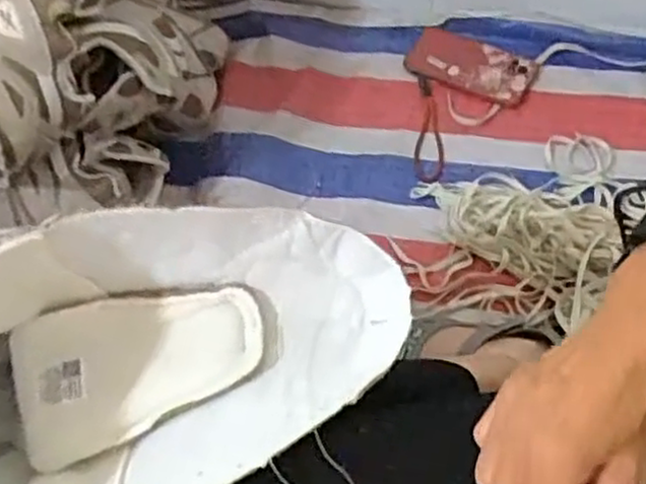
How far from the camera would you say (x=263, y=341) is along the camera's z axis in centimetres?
42.6

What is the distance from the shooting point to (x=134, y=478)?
1.313ft

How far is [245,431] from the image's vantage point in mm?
394

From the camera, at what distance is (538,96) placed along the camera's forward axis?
0.855 meters

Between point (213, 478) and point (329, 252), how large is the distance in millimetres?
132

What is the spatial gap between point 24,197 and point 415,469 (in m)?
0.486

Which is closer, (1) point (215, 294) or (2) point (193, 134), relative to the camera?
(1) point (215, 294)

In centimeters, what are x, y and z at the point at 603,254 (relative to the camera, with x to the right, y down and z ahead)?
(27.3, 1.2, 67.7)

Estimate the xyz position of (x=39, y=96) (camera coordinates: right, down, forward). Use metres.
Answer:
(-0.225, -0.121, 0.672)

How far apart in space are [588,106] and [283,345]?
22.71 inches

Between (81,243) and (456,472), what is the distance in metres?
0.279

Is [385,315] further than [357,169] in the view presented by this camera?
No

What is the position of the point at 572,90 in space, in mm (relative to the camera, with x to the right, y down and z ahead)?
(305, -186, 858)

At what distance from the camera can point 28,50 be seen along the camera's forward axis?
66.6cm

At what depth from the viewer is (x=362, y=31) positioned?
3.138 ft

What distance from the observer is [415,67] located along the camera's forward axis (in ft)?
3.023

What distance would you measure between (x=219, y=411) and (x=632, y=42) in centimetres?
68.2

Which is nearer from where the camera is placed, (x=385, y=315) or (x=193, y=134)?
(x=385, y=315)

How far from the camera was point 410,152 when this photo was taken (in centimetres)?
86.7

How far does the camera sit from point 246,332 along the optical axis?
1.412 ft

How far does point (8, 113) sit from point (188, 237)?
32.4cm
